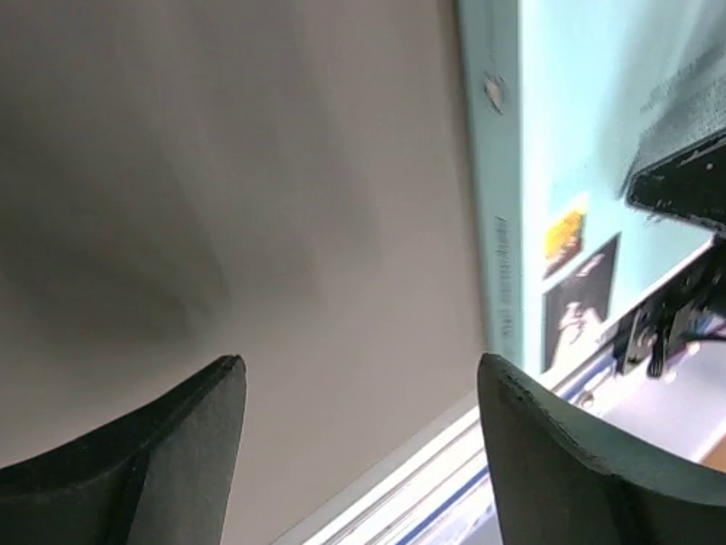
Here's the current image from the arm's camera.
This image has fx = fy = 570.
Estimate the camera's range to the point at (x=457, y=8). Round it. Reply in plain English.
Looking through the camera, the point at (x=457, y=8) is about 15 centimetres away.

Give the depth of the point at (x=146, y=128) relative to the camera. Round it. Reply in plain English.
Along the camera's viewing axis, the point at (x=146, y=128) is 11 centimetres out.

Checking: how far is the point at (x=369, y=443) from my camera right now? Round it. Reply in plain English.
The depth of the point at (x=369, y=443) is 23 centimetres.

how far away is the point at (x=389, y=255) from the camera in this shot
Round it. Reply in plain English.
The point at (x=389, y=255) appears at a camera distance of 18 centimetres.

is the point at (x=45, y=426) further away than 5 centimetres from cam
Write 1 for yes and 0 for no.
1

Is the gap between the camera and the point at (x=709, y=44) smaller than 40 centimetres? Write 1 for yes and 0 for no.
1

